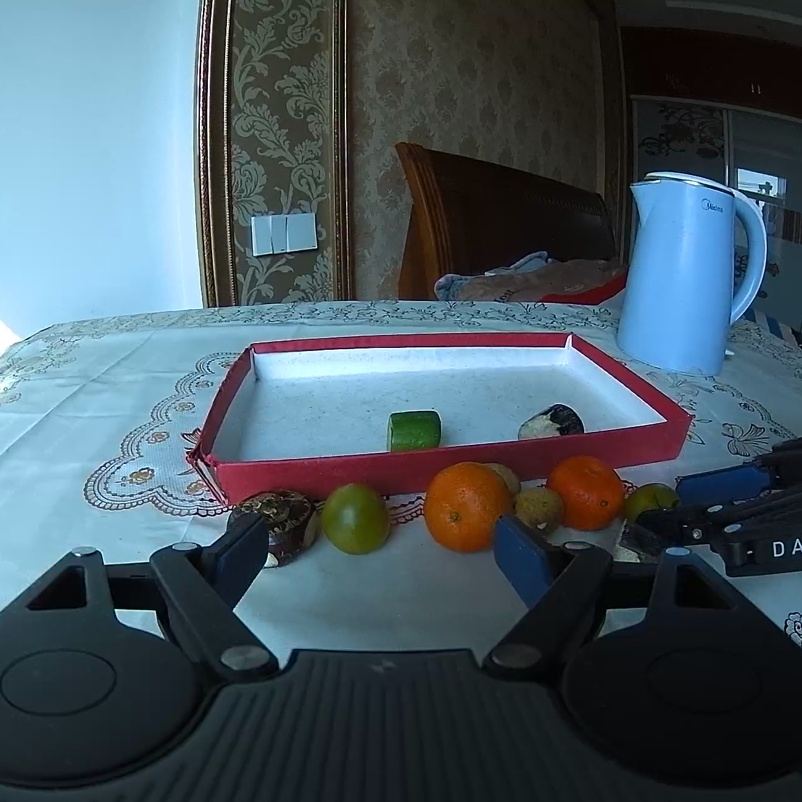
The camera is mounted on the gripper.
Question: The green fruit at [354, 513] width?
Answer: 0.031 m

Question: I need to know which of the green fruit at [354, 513] and the wooden headboard is farther from the camera.
Answer: the wooden headboard

Question: how far is it the wooden headboard at [477, 215] to the blue kettle at [680, 301]
Answer: 1.091 m

